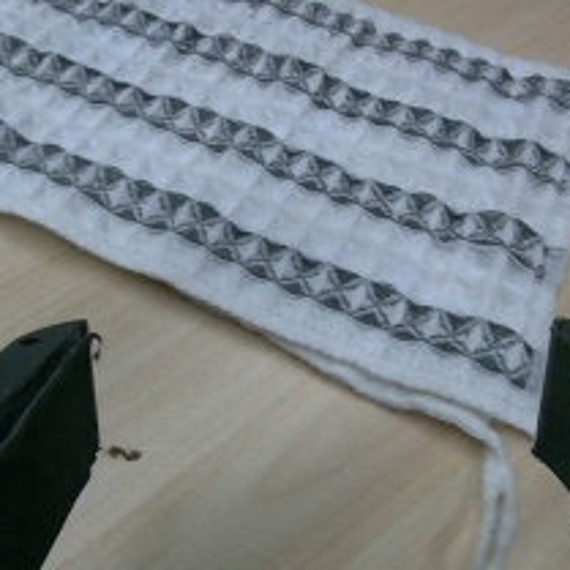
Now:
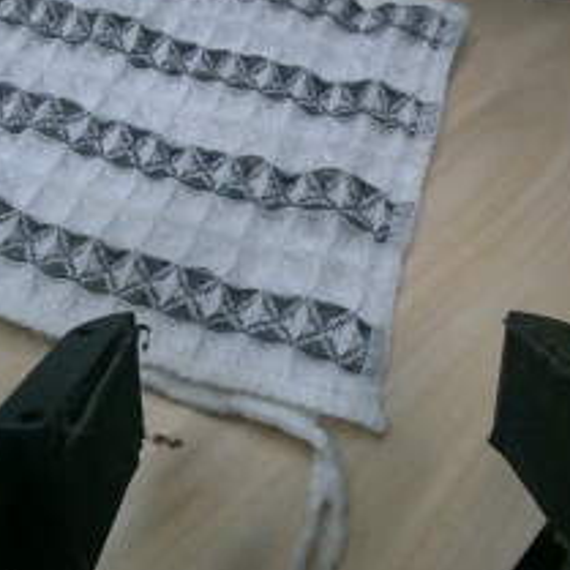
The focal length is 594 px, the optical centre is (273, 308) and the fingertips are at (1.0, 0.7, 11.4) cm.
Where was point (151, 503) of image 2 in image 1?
[344, 480]
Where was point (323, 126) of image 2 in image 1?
[484, 175]
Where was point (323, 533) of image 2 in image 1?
[499, 520]
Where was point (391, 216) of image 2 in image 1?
[546, 258]
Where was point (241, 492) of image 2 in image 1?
[422, 478]
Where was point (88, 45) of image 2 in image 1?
[277, 84]
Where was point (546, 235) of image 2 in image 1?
out of view
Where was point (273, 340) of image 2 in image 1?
[452, 351]
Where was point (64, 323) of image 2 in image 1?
[267, 317]
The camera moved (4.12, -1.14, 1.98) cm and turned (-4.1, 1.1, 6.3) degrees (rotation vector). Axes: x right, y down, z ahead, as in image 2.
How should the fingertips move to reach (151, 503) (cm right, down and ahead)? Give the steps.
Match in image 1: (344, 480)
Lens distortion: small
Without the rotation = (344, 480) rotated by (4.1, -1.1, -6.3) degrees = (347, 427)
Shift in x = 347 - 151 = 196 px
Pixels from centre = 347 - 273 = 74 px
Depth = (focal length · move right - pixels from centre · move ahead) / shift = (594 · 4.12 - 74 · 1.98) / 196 = (2447.28 - 146.52) / 196 = 2300.76 / 196 = 11.7 cm
Right of the camera = (x - centre x) · depth / focal length = (151 - 273) · 11.7 / 594 = -2.4 cm
Down from the camera = (y - centre y) · depth / focal length = (503 - 308) · 11.7 / 594 = 3.8 cm
From the fingertips = (right, down, depth) - fingertips = (-2.4, 3.8, 11.7) - (1.0, 0.7, 11.4) = (-3.4, 3.1, 0.3) cm
Is that point where the fingertips would close? no
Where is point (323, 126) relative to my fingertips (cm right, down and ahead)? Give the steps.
Match in image 1: (484, 175)
Lens distortion: small
Without the rotation = (484, 175) rotated by (4.1, -1.1, -6.3) degrees = (457, 108)
Shift in x = 457 - 323 = 134 px
Pixels from centre = 457 - 273 = 184 px
Depth = (focal length · move right - pixels from centre · move ahead) / shift = (594 · 4.12 - 184 · 1.98) / 134 = (2447.28 - 364.32) / 134 = 2082.96 / 134 = 15.5 cm
Right of the camera = (x - centre x) · depth / focal length = (323 - 273) · 15.5 / 594 = 1.3 cm
Down from the camera = (y - centre y) · depth / focal length = (126 - 308) · 15.5 / 594 = -4.7 cm
From the fingertips = (right, down, depth) - fingertips = (1.3, -4.7, 15.5) - (1.0, 0.7, 11.4) = (0.3, -5.4, 4.1) cm
Is that point where the fingertips would close? no
